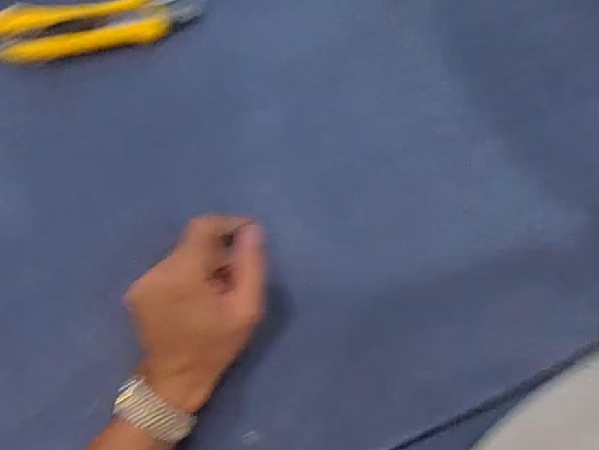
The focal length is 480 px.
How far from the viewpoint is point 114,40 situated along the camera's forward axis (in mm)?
370

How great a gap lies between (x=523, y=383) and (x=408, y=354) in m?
0.088

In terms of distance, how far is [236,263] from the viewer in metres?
0.337

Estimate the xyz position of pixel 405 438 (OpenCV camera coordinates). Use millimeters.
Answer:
(83, 167, 369)

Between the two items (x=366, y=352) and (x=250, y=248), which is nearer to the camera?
(x=250, y=248)

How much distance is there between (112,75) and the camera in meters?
0.380

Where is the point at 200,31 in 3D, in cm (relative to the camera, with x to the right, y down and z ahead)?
(-7.6, -14.7, 37.5)

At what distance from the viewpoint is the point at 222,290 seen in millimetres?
328

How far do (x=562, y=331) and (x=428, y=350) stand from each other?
0.100 meters

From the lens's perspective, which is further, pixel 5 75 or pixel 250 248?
pixel 5 75

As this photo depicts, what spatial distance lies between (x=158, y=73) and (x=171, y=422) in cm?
25.8

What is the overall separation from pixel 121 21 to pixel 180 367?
0.852 ft

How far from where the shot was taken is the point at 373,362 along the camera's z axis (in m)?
0.376

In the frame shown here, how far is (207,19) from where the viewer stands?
1.228ft

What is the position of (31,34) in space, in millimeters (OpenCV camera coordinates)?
(-202, -142, 368)

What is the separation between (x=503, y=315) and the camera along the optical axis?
370mm

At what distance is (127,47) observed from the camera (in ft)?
1.233

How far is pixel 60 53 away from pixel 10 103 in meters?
0.060

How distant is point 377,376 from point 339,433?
0.175 ft

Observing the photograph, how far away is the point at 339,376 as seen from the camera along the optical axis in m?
0.373
